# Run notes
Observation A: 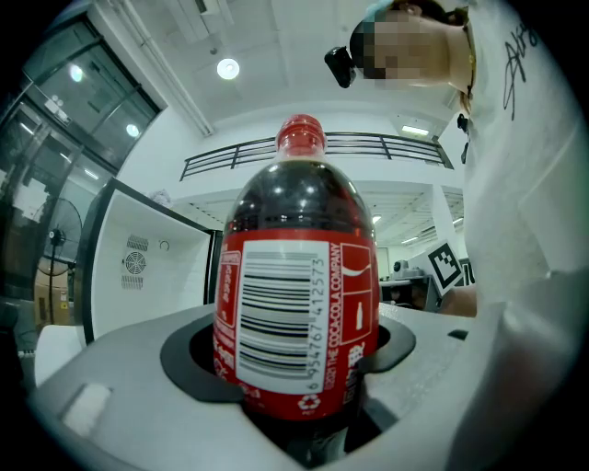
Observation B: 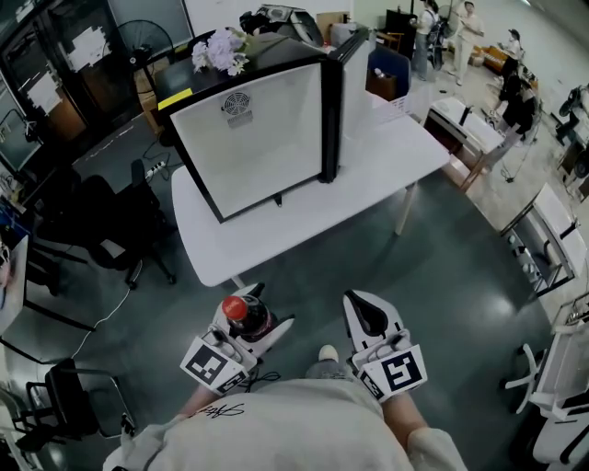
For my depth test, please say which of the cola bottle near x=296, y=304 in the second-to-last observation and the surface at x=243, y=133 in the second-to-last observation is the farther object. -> the surface at x=243, y=133 in the second-to-last observation
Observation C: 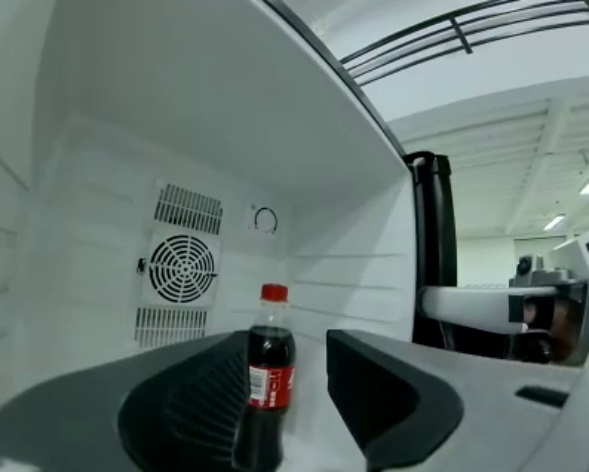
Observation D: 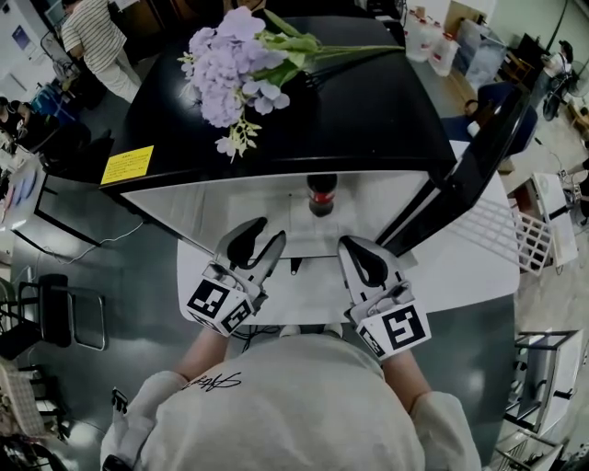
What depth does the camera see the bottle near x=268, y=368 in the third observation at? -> ~21.7 cm
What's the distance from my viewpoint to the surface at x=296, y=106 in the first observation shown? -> ~268.6 cm
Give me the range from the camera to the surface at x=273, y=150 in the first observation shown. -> ~241.9 cm
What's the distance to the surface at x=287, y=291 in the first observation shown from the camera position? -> ~5.1 cm
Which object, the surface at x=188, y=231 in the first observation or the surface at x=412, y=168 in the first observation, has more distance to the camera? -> the surface at x=412, y=168 in the first observation
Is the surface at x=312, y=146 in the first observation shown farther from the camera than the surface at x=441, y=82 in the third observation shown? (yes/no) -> no
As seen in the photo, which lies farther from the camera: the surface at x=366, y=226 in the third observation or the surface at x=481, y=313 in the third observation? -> the surface at x=366, y=226 in the third observation
